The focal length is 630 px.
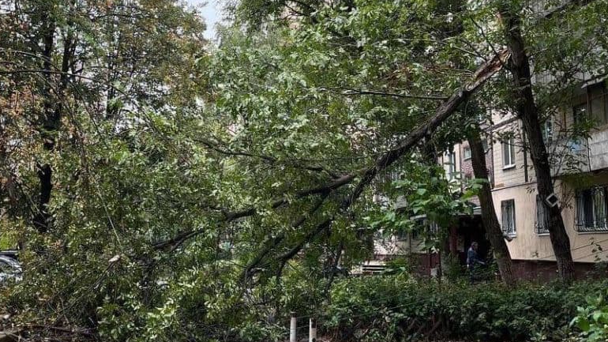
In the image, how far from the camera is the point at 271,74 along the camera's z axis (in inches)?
488

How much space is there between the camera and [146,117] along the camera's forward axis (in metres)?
10.2

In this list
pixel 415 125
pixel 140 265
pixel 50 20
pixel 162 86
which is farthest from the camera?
pixel 162 86

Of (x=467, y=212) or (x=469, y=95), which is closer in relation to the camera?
(x=467, y=212)

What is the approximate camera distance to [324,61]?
11.8 m

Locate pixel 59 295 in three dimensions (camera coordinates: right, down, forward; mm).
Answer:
(-4263, 2177, 10931)

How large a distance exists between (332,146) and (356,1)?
11.1 ft

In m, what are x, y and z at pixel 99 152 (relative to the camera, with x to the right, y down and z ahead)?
(-3.47, -0.32, 10.64)

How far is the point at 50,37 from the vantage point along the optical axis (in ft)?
62.2

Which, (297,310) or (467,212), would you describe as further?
(297,310)

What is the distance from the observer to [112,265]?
399 inches

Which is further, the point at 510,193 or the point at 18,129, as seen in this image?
the point at 510,193

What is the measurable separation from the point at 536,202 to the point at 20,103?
1661cm

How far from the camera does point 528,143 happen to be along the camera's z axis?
1446 centimetres

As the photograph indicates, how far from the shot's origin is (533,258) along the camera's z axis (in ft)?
71.6

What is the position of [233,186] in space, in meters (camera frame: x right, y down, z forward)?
(-1.17, 0.26, 10.43)

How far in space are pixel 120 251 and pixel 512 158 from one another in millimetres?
17543

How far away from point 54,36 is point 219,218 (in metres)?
11.8

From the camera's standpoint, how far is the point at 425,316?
1211 centimetres

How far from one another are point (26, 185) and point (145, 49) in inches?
292

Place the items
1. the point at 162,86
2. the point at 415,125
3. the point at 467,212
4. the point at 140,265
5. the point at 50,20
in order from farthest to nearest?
the point at 162,86
the point at 50,20
the point at 415,125
the point at 140,265
the point at 467,212

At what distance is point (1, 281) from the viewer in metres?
12.0

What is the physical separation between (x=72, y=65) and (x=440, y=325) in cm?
1508
